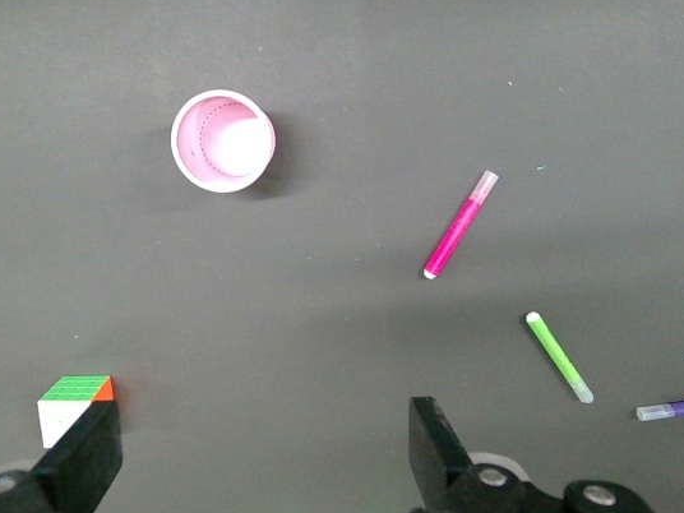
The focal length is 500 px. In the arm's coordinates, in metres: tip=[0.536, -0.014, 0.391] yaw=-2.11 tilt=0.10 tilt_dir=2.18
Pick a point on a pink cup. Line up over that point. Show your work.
Pink cup: at (223, 139)
Going straight down, the gripper lands at: (303, 234)
Error right in the picture ≈ -0.083 m
Error up in the picture ≈ 0.107 m
Picture right, in the arm's axes = (cos(yaw), sin(yaw)) = (cos(-2.11), sin(-2.11)) = (-0.513, -0.858)
Picture up, in the arm's axes = (-sin(yaw), cos(yaw)) = (0.858, -0.513)
Move = error right × picture right + error up × picture up = -0.083 × (-0.513, -0.858) + 0.107 × (0.858, -0.513) = (0.134, 0.016) m
Goal = tip + move = (0.536, -0.014) + (0.134, 0.016) = (0.670, 0.002) m
Distance to move = √(0.134² + 0.016²) = 0.135 m
Lined up already (within 0.02 m)? 0.135 ≥ 0.02, so no
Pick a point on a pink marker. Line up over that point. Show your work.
Pink marker: at (467, 213)
Going straight down, the gripper lands at: (303, 234)
Error right in the picture ≈ 0.180 m
Error up in the picture ≈ 0.022 m
Picture right, in the arm's axes = (cos(yaw), sin(yaw)) = (cos(-2.11), sin(-2.11)) = (-0.513, -0.858)
Picture up, in the arm's axes = (-sin(yaw), cos(yaw)) = (0.858, -0.513)
Move = error right × picture right + error up × picture up = 0.180 × (-0.513, -0.858) + 0.022 × (0.858, -0.513) = (-0.073, -0.166) m
Goal = tip + move = (0.536, -0.014) + (-0.073, -0.166) = (0.463, -0.180) m
Distance to move = √((-0.073)² + (-0.166)²) = 0.181 m
Lined up already (within 0.02 m)? 0.181 ≥ 0.02, so no
